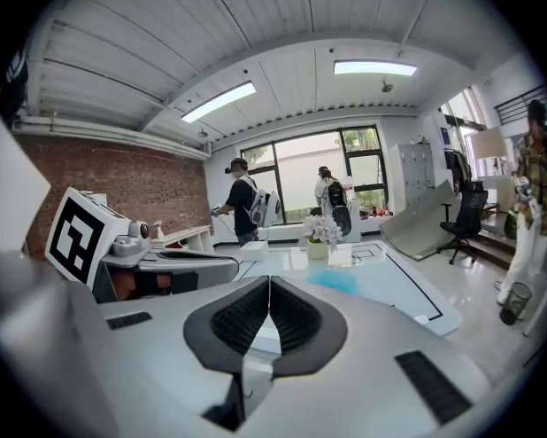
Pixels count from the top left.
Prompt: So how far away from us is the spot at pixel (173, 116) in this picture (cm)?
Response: 167.6

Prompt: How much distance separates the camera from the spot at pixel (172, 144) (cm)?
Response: 206.0

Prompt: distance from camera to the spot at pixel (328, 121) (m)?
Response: 2.459

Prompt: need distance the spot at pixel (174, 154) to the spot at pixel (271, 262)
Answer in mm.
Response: 3390

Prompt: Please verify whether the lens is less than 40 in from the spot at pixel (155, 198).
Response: no

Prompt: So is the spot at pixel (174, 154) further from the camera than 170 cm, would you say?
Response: yes

